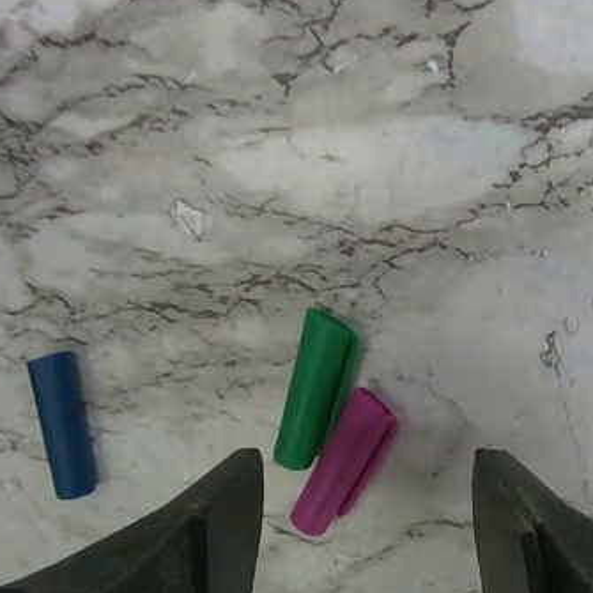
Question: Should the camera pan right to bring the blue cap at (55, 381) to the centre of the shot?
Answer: No.

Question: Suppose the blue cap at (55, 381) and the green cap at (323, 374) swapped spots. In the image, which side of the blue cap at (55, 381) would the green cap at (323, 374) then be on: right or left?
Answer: Left.

